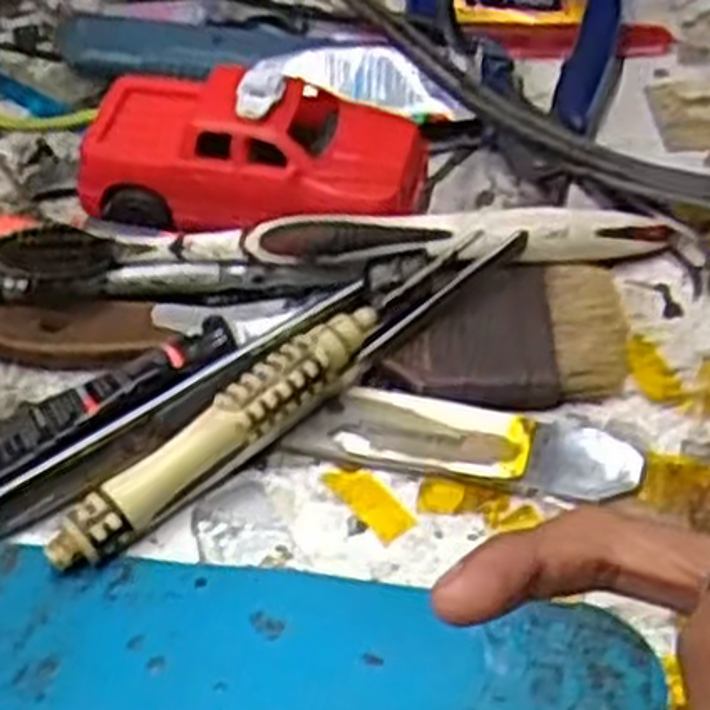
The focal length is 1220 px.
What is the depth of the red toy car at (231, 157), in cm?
34.7
